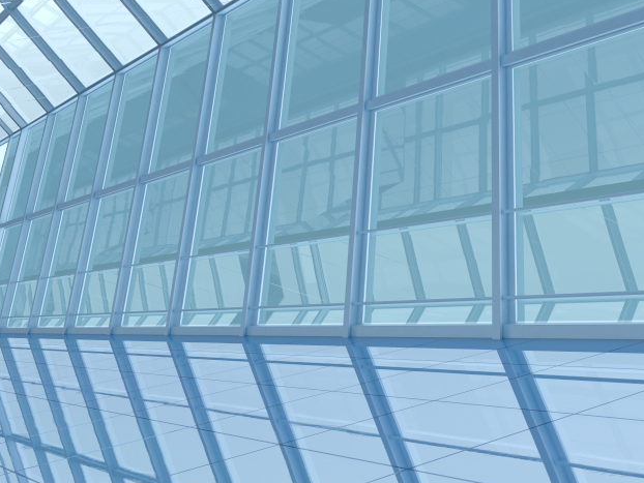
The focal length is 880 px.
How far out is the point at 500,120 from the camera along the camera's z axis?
7.86 metres

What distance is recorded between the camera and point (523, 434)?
430cm

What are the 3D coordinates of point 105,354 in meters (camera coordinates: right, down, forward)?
(-2.52, 1.25, 10.93)

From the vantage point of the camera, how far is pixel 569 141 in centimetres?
5438

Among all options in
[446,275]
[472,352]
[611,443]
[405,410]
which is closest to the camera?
[611,443]

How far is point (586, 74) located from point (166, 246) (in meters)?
31.8

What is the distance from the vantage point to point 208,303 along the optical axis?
36.3 meters

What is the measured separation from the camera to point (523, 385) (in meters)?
5.45

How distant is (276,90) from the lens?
1134cm

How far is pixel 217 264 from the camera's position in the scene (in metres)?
36.9

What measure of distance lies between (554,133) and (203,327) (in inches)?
1792

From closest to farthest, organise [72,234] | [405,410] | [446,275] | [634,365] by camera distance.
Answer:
[405,410]
[634,365]
[72,234]
[446,275]

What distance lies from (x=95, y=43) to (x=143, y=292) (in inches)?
871

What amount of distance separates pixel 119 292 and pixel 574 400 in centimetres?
1030

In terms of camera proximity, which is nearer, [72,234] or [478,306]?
[72,234]

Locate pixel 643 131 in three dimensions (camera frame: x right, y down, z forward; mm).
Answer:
(19930, -6733, 56358)

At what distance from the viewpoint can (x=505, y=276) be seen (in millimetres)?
7670

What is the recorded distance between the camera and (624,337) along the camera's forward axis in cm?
664

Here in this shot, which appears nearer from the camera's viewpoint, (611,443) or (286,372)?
(611,443)

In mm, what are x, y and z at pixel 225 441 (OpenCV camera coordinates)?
(-506, 971, 5027)

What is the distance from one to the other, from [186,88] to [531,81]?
24.0 metres

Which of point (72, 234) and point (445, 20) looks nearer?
point (72, 234)

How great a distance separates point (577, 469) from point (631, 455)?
24 centimetres
